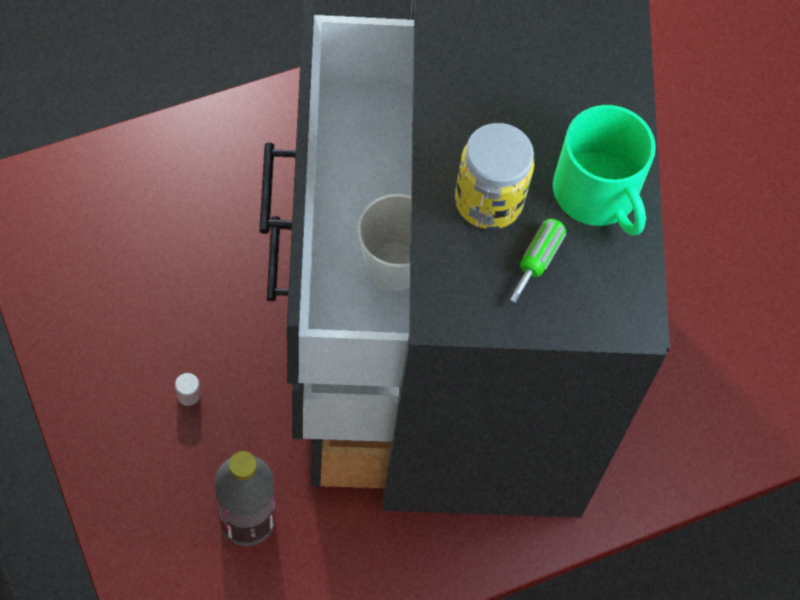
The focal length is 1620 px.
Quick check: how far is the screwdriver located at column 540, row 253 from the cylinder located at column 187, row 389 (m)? Close to 0.6m.
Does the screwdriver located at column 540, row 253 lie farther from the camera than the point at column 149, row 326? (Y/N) N
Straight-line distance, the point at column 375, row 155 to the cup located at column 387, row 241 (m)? The distance is about 0.1m.
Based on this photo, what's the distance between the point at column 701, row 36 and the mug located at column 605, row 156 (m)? I get 0.8m.
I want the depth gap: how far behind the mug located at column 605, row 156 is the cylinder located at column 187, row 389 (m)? 0.4m, approximately.
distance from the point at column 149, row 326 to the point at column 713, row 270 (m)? approx 0.8m
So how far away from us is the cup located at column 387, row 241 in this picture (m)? Maybe 1.8m.
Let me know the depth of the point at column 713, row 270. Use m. Maybe 2.2m.
